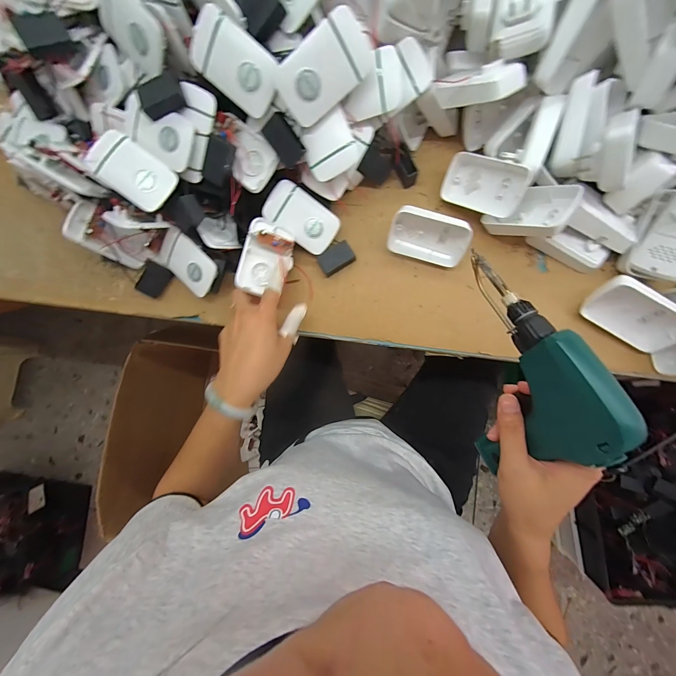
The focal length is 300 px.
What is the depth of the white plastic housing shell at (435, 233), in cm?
38.7
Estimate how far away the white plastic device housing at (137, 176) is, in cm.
35.5
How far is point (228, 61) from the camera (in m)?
0.32
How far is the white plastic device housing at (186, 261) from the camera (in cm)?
41.5
